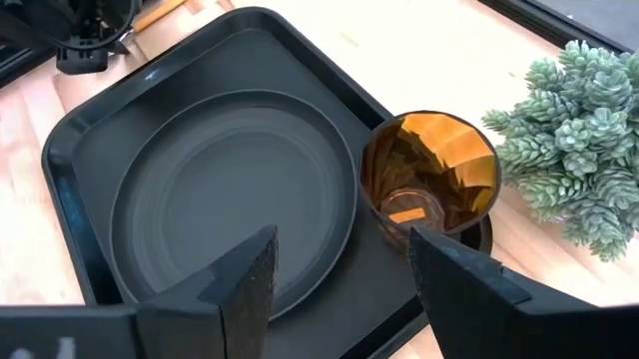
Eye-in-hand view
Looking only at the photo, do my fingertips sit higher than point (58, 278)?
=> yes
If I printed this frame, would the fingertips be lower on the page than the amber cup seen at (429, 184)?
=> yes
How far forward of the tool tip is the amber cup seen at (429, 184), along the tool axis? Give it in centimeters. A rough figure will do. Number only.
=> 19
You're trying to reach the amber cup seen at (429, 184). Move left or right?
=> right
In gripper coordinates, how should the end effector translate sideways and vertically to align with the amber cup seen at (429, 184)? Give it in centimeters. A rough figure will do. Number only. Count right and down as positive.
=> 9, 5
